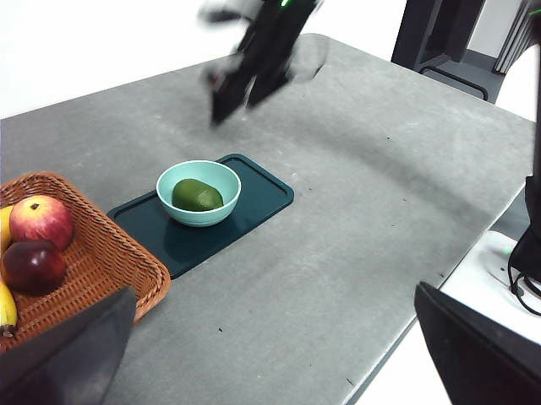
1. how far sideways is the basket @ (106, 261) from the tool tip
Measured left/right from the fingertips, the basket @ (106, 261) sits 22 cm left.
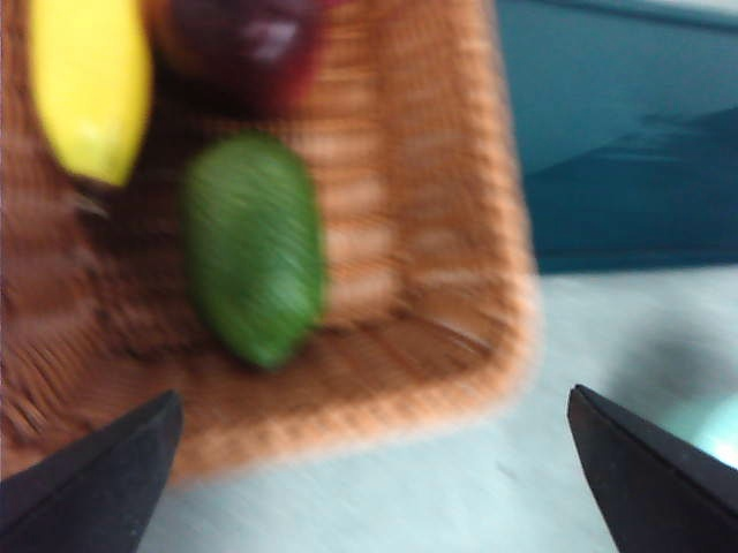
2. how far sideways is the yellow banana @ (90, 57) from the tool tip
Measured left/right from the fingertips, the yellow banana @ (90, 57) sits 10 cm left.
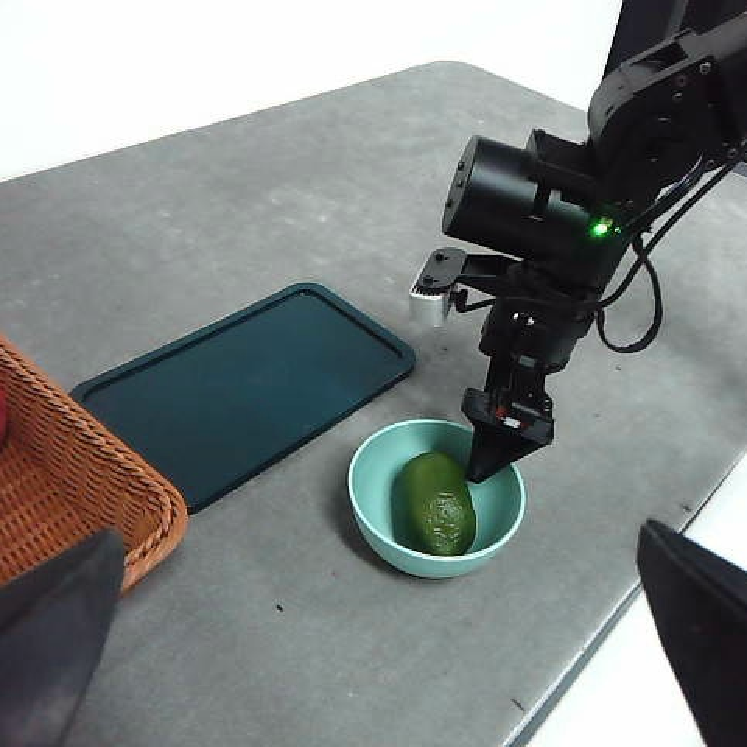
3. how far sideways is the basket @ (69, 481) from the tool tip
Measured left/right from the fingertips, the basket @ (69, 481) sits 22 cm left.
